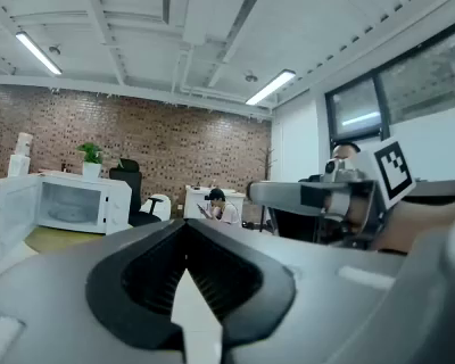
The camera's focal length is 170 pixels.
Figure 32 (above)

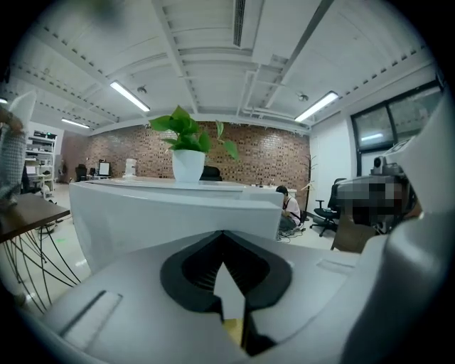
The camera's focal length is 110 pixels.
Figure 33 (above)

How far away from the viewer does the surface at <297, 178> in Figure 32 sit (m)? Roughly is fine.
Somewhere near 3.4 m.
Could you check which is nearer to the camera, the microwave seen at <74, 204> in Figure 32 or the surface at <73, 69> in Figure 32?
The microwave seen at <74, 204> in Figure 32.
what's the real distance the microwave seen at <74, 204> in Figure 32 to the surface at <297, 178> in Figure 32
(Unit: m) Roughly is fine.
The distance is about 3.4 m.
